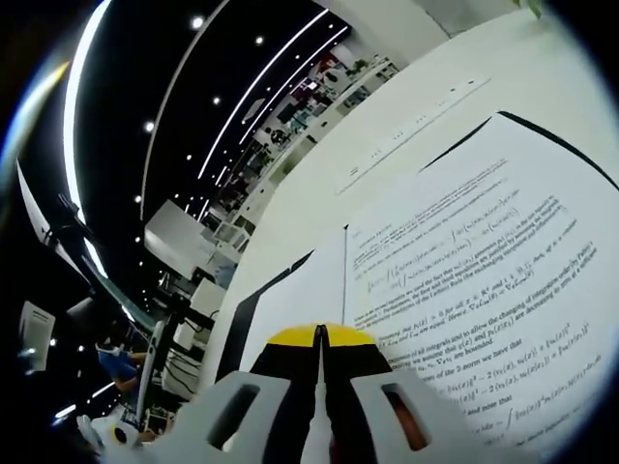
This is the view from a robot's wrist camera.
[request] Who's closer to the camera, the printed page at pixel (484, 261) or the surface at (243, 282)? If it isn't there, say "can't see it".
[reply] the printed page at pixel (484, 261)
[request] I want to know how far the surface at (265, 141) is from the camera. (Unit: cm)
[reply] approximately 530 cm
